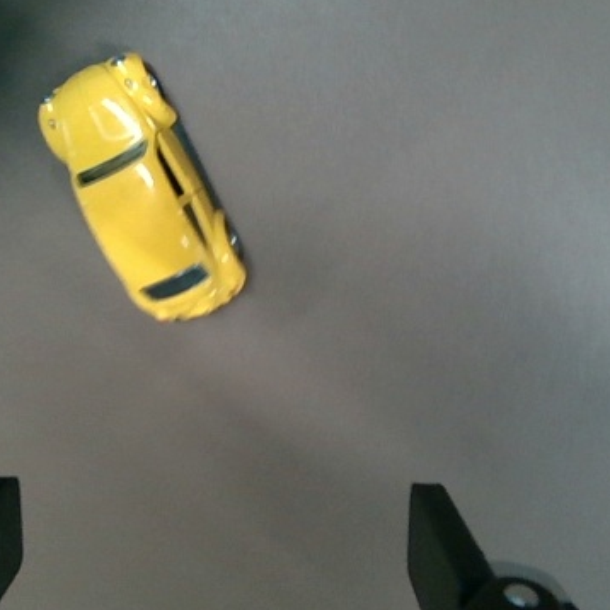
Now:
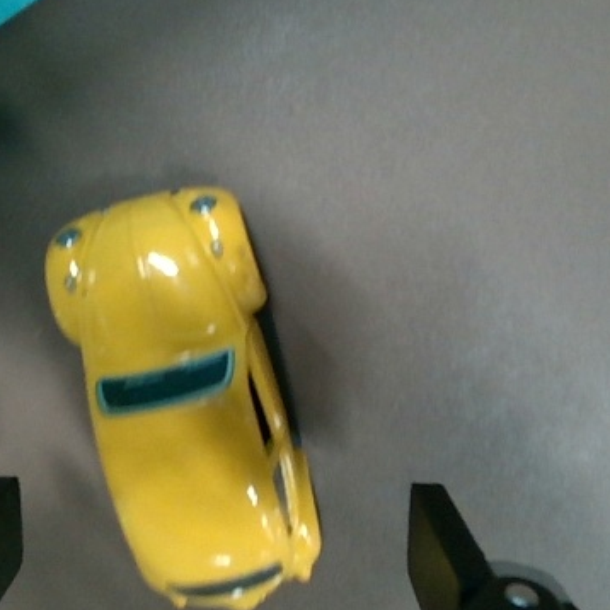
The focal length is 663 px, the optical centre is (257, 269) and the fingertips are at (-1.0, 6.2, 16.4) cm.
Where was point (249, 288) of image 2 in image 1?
[156, 107]
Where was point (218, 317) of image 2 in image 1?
[136, 123]
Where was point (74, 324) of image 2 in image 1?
[60, 149]
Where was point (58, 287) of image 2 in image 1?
[47, 127]
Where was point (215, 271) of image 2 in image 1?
[129, 96]
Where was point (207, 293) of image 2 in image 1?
[126, 109]
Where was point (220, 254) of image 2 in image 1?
[131, 86]
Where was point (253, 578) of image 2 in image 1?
[188, 271]
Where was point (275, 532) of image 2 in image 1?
[195, 248]
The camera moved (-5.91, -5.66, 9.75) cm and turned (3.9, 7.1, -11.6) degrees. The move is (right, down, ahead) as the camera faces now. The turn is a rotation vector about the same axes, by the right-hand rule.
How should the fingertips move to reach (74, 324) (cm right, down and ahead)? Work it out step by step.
Same point in image 1: (60, 149)
Lens distortion: small
With the camera's turn undone = (60, 149) rotated by (-3.9, -7.1, 11.6) degrees = (-5, 144)
Parallax in y = 144 - 324 = -180 px
Pixels from centre = 144 - 269 = -125 px
Depth = (focal length · move down - pixels from centre · move ahead) / parallax = (663 · (-5.66) - (-125) · 9.75) / (-180) = (-3752.58 - (-1218.75)) / (-180) = -2533.83 / (-180) = 14.1 cm
Right of the camera = (x - centre x) · depth / focal length = (74 - 257) · 14.1 / 663 = -3.9 cm
Down from the camera = (y - centre y) · depth / focal length = (324 - 269) · 14.1 / 663 = 1.2 cm
From the fingertips = (right, down, depth) - fingertips = (-3.9, 1.2, 14.1) - (-1.0, 6.2, 16.4) = (-2.9, -5.0, -2.3) cm
Between the fingers? no
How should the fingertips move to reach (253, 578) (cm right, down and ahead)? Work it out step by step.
Same point in image 1: (188, 271)
Lens distortion: small
With the camera's turn undone = (188, 271) rotated by (-3.9, -7.1, 11.6) degrees = (100, 294)
Parallax in y = 294 - 578 = -284 px
Pixels from centre = 294 - 269 = 25 px
Depth = (focal length · move down - pixels from centre · move ahead) / parallax = (663 · (-5.66) - 25 · 9.75) / (-284) = (-3752.58 - 243.75) / (-284) = -3996.33 / (-284) = 14.1 cm
Right of the camera = (x - centre x) · depth / focal length = (253 - 257) · 14.1 / 663 = -0.1 cm
Down from the camera = (y - centre y) · depth / focal length = (578 - 269) · 14.1 / 663 = 6.6 cm
From the fingertips = (right, down, depth) - fingertips = (-0.1, 6.6, 14.1) - (-1.0, 6.2, 16.4) = (0.9, 0.4, -2.3) cm
Between the fingers? yes
